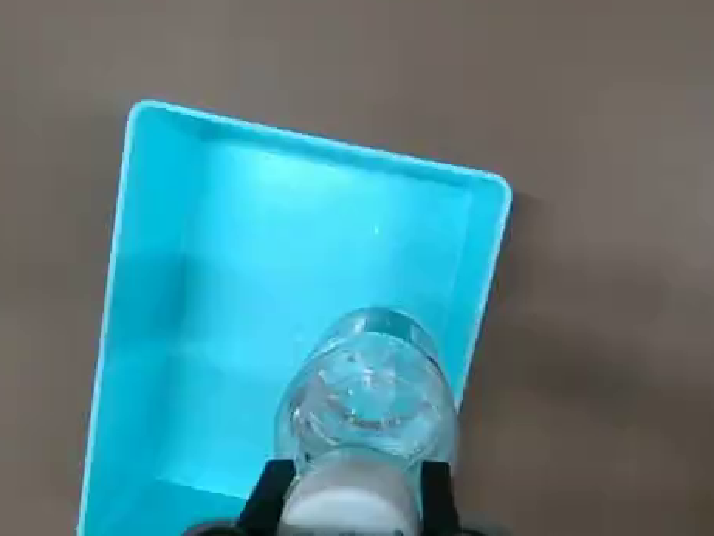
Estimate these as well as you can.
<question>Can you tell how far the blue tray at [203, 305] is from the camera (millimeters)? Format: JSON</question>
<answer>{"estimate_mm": 498}</answer>
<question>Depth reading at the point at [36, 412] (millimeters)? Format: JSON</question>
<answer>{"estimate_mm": 523}</answer>
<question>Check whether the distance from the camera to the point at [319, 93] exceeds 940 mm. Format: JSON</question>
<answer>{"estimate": false}</answer>
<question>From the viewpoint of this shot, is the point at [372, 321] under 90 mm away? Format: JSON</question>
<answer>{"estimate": false}</answer>
